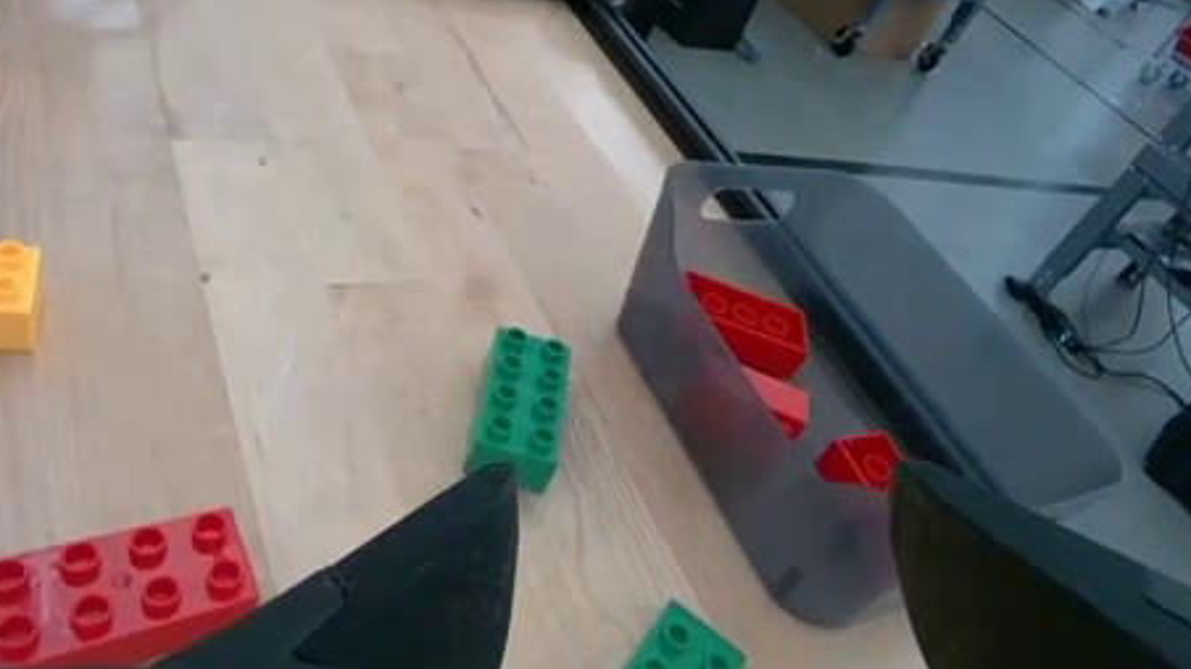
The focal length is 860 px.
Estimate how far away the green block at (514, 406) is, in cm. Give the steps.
True size ≈ 3.2 cm
Edges: (481, 399), (566, 419)
Size in pixels = √((566 - 481)² + (419 - 399)²) = 87 px
Depth = focal length · true size / size in pixels = 860 · 3.2 / 87 = 31.6 cm
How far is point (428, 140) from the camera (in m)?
0.451
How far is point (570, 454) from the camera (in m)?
0.340
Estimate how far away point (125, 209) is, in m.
0.339
